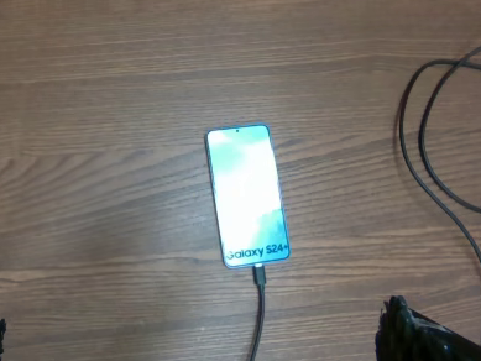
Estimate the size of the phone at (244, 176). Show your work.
Real size ~ 15.7 cm
Opposite edges: (237, 126), (258, 263)
Size in the image = sqrt((258 - 237)**2 + (263 - 126)**2) = 139 px
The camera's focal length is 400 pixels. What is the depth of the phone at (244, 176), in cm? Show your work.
Distance = focal length * real size / size in the image = 400 * 15.7 / 139 = 45.2 cm
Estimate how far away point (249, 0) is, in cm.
50.7
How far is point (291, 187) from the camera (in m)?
0.471
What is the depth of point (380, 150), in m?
0.488
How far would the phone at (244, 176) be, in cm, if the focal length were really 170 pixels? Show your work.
Distance = focal length * real size / size in the image = 170 * 15.7 / 139 = 19.2 cm
